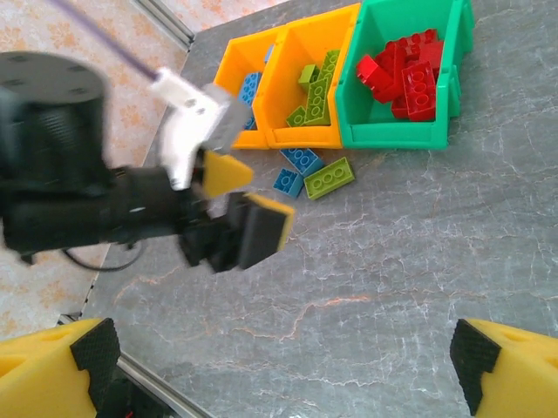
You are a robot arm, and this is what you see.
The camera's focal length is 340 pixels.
Which side edge of the image is the lime green brick seen at (x=334, y=176) not nearer to than the red lego seen at (x=419, y=83), right or left? right
With col = int(2 * x / width), which index would the red lego seen at (x=419, y=83) get, column 0 or column 1? column 1
If the arm reached for the image centre instead of the green container seen at (x=369, y=125), which way would it need to shift to reach the green container seen at (x=369, y=125), right or left? right
Say the green container seen at (x=369, y=125) is blown leftward. Does it drift toward the edge or the middle of the image? the middle
